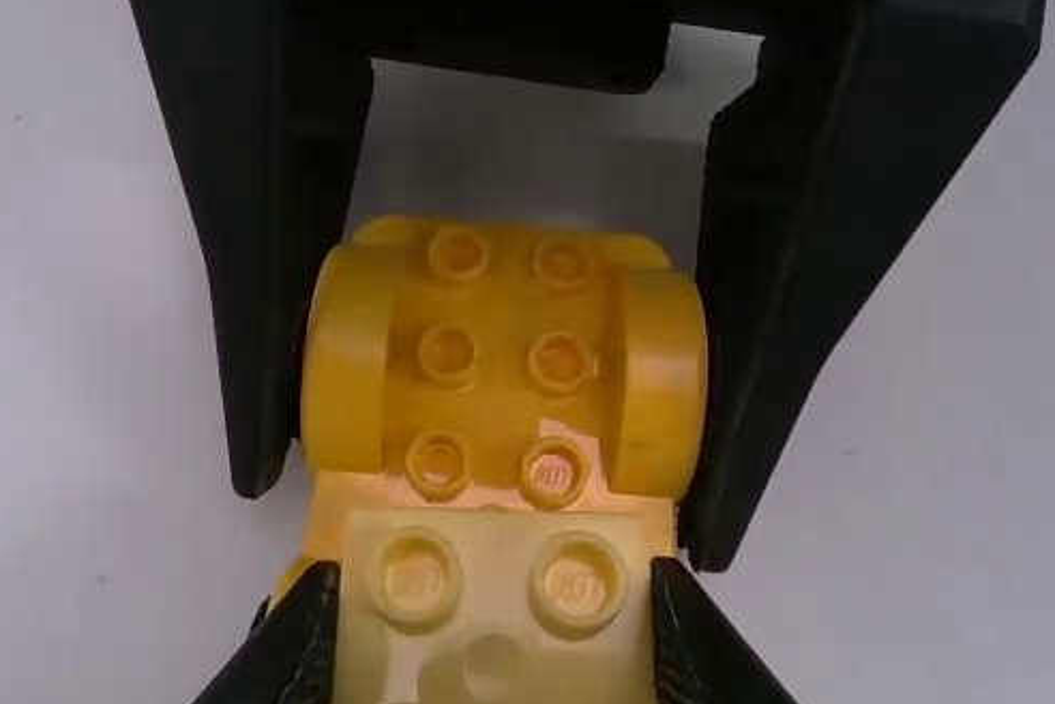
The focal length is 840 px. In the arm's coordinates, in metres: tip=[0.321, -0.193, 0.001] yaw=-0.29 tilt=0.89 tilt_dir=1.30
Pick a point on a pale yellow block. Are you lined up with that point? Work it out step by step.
Pale yellow block: pixel (492, 698)
Going straight down, the gripper lands at: (479, 612)
Error right in the image: about 0.001 m
Error up in the image: about -0.009 m
Image right, in the arm's axes = (cos(yaw), sin(yaw)) = (cos(-0.29), sin(-0.29)) = (0.958, -0.286)
Image up, in the arm's axes = (-sin(yaw), cos(yaw)) = (0.286, 0.958)
Move = error right * image right + error up * image up = 0.001 * (0.958, -0.286) + (-0.009) * (0.286, 0.958) = (-0.002, -0.009) m
Target = tip + move = (0.321, -0.193) + (-0.002, -0.009) = (0.319, -0.202) m
Length of the move = sqrt((-0.002)^2 + (-0.009)^2) = 0.009 m
Lined up (within 0.02 m)? 0.009 < 0.02, so yes
